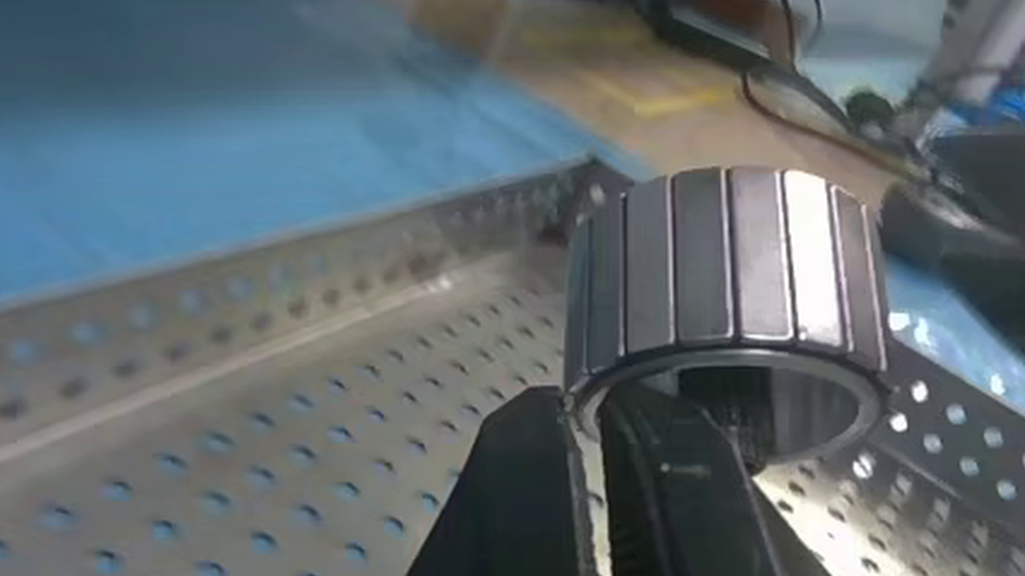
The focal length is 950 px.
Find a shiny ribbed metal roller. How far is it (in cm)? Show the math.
Location: (724, 285)
Endpoints: (567, 318), (881, 318)
Span in the image = 881 - 567 = 314 px
Real span ~ 3.3 cm
Depth = focal length * real span / span in the image = 950 * 3.3 / 314 = 10.0 cm
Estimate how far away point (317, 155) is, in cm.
37.7
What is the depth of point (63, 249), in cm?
25.6
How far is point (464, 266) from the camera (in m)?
0.337
